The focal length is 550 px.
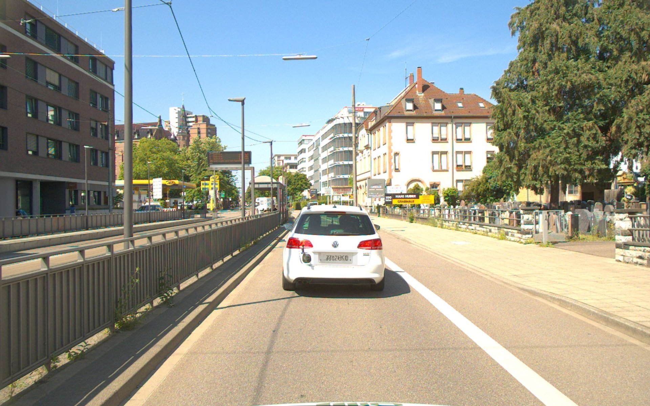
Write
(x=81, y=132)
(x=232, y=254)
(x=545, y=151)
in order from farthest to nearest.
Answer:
(x=81, y=132)
(x=545, y=151)
(x=232, y=254)

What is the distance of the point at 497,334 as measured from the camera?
6.41m

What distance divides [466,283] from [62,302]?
24.7ft

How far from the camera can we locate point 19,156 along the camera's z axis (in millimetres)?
42549

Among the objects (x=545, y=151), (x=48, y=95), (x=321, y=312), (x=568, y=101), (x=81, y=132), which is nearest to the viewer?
(x=321, y=312)

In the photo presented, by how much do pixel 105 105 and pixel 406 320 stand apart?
200ft

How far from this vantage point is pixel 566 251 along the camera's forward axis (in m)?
14.8

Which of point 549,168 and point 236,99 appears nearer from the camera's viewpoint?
point 236,99

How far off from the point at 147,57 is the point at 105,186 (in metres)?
57.0

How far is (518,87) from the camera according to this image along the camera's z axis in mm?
29269

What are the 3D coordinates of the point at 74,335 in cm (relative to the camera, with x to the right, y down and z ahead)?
(-230, 117, 492)

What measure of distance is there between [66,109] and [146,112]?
48949 millimetres

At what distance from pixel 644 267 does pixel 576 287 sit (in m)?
2.84

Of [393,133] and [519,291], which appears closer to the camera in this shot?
[519,291]

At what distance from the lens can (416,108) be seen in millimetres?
67545

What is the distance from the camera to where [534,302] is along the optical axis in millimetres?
8481

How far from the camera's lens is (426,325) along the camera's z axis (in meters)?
6.74

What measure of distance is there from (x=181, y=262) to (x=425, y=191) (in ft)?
159

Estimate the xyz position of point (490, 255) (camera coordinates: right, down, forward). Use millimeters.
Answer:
(4410, 1460, 15040)

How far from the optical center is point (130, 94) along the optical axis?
6787 mm

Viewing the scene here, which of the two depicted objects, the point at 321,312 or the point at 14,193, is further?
the point at 14,193

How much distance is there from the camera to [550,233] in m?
18.3

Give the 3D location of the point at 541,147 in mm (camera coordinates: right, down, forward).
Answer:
(9842, -2333, 25488)
